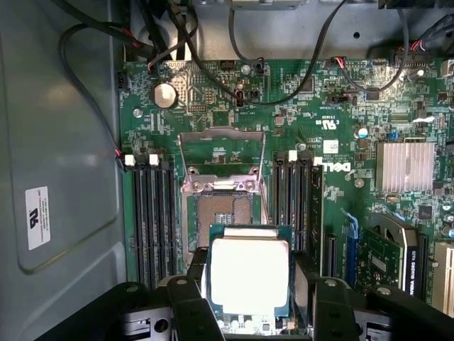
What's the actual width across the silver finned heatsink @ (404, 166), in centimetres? around 4.6 cm
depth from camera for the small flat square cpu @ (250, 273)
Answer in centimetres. around 13.5 cm
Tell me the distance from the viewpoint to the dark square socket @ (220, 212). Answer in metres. around 0.248 m
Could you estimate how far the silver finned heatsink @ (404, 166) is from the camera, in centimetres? around 23.3 cm
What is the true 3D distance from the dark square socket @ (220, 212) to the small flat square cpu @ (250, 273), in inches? around 4.5 in
